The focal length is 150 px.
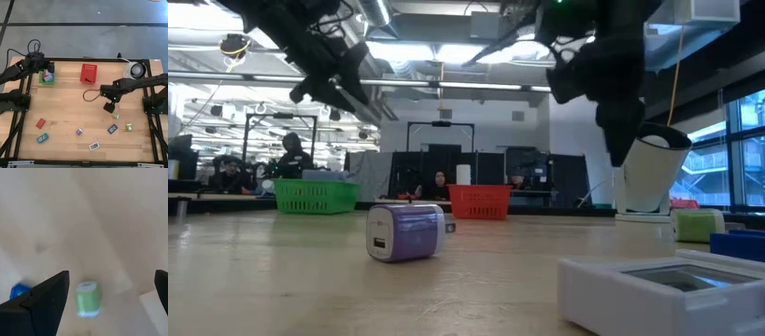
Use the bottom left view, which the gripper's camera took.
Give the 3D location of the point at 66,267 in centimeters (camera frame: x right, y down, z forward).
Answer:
(-2.3, 2.1, 21.0)

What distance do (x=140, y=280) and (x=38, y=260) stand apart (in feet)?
0.465

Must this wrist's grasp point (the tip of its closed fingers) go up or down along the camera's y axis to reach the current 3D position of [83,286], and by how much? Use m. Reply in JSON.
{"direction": "down", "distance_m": 0.028}

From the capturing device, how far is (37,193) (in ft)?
0.619

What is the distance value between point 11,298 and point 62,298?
172 millimetres

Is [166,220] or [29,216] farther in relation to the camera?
[29,216]

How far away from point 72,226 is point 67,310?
0.128 m

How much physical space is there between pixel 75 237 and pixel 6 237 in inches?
3.84

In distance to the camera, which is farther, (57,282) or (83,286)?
(83,286)

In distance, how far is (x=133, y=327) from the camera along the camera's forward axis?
0.215 m

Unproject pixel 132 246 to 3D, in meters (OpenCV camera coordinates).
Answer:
(0.060, -0.007, 0.180)

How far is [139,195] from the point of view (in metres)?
0.161

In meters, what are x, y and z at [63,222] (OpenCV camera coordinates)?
(-0.025, -0.036, 0.192)

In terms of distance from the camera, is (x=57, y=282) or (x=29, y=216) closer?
(x=57, y=282)

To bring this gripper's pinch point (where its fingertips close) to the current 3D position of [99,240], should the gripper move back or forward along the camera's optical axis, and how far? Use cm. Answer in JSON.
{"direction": "forward", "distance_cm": 8.0}

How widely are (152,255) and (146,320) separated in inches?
3.80

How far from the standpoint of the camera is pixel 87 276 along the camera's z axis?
0.678ft

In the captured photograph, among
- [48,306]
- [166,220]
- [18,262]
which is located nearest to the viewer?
[48,306]

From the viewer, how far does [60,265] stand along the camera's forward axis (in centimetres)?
21.2

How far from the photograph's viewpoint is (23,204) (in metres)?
0.197

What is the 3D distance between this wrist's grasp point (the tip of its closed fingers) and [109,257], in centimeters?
8.5

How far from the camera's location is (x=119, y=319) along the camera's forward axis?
0.216 meters

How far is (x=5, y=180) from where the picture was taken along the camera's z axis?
194 millimetres

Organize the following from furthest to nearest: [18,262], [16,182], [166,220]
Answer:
1. [18,262]
2. [16,182]
3. [166,220]

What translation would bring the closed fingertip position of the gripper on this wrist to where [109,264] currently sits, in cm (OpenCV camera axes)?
(1.2, -0.2, 8.6)

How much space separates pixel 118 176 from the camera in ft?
0.528

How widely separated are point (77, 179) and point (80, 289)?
13.2cm
